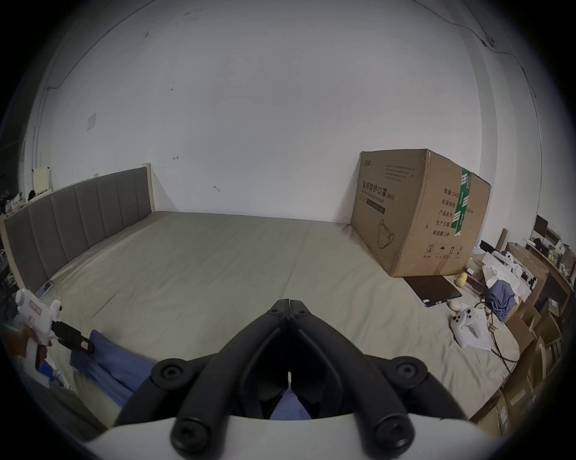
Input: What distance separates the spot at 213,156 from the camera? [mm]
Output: 980 mm or so.
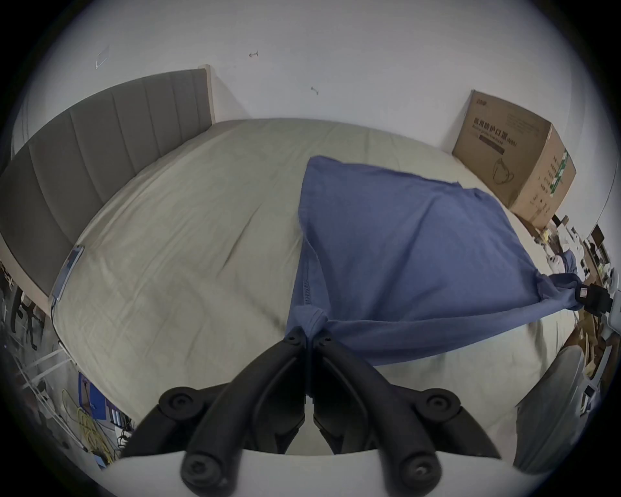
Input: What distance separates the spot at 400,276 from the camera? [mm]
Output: 201 mm or so.
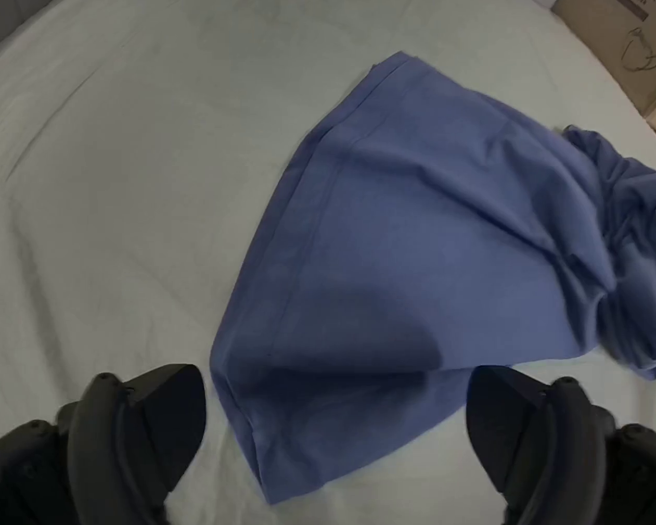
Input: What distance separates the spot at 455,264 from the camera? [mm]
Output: 141 mm or so.
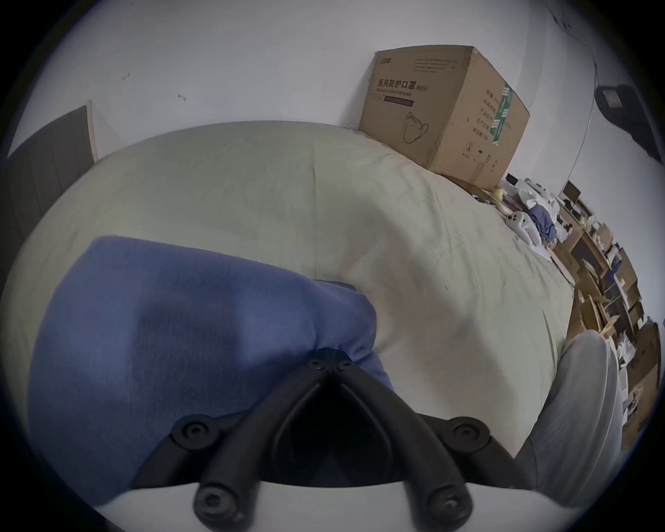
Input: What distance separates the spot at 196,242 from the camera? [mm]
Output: 160 mm or so.
